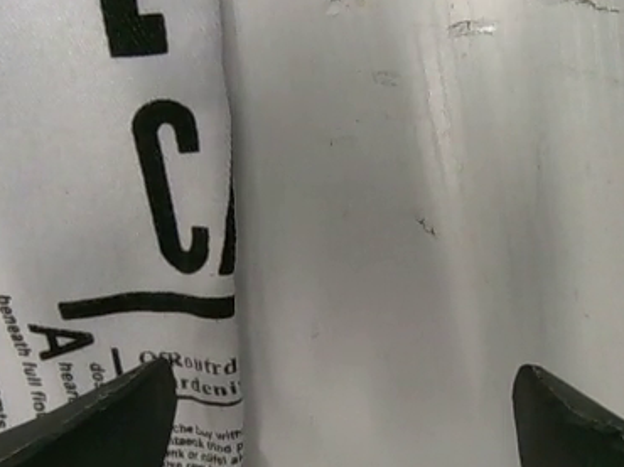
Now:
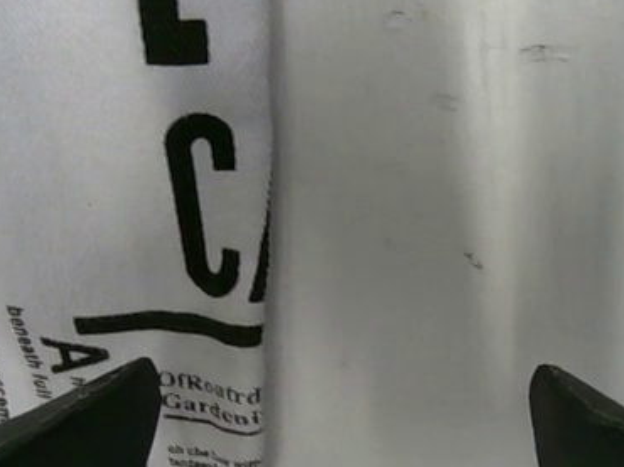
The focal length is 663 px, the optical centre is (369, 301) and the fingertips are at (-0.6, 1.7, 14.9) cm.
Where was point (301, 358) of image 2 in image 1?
[273, 327]
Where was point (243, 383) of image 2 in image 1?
[220, 355]
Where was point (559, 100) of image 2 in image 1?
[488, 70]
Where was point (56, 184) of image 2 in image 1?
[35, 175]
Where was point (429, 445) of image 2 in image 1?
[400, 409]
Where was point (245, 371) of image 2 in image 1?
[220, 343]
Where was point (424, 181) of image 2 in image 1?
[373, 153]
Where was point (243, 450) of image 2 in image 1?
[224, 421]
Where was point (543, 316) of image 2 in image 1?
[496, 275]
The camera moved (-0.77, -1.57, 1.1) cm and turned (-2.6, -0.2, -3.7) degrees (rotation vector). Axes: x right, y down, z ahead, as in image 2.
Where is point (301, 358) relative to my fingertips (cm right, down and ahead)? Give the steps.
Match in image 1: (273, 327)
Lens distortion: small
Without the rotation = (273, 327) rotated by (2.6, 0.2, 3.7) degrees = (275, 291)
Parallax in y = 291 - 358 = -67 px
Pixels from centre = 291 - 301 = -10 px
Depth = (focal length * move down - pixels from centre * move ahead) / parallax = (663 * (-1.57) - (-10) * 1.1) / (-67) = (-1040.91 - (-11)) / (-67) = -1029.91 / (-67) = 15.4 cm
Right of the camera = (x - centre x) * depth / focal length = (301 - 369) * 15.4 / 663 = -1.6 cm
Down from the camera = (y - centre y) * depth / focal length = (358 - 301) * 15.4 / 663 = 1.3 cm
From the fingertips = (right, down, depth) - fingertips = (-1.6, 1.3, 15.4) - (-0.6, 1.7, 14.9) = (-1.0, -0.4, 0.5) cm
If I closed now, would that point be between the fingertips? maybe
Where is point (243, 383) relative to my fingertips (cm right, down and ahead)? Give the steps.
Match in image 1: (220, 355)
Lens distortion: small
Without the rotation = (220, 355) rotated by (2.6, 0.2, 3.7) degrees = (221, 315)
Parallax in y = 315 - 383 = -68 px
Pixels from centre = 315 - 301 = 14 px
Depth = (focal length * move down - pixels from centre * move ahead) / parallax = (663 * (-1.57) - 14 * 1.1) / (-68) = (-1040.91 - 15.4) / (-68) = -1056.31 / (-68) = 15.5 cm
Right of the camera = (x - centre x) * depth / focal length = (243 - 369) * 15.5 / 663 = -2.9 cm
Down from the camera = (y - centre y) * depth / focal length = (383 - 301) * 15.5 / 663 = 1.9 cm
From the fingertips = (right, down, depth) - fingertips = (-2.9, 1.9, 15.5) - (-0.6, 1.7, 14.9) = (-2.3, 0.2, 0.6) cm
If I closed now, would that point be between the fingertips? maybe
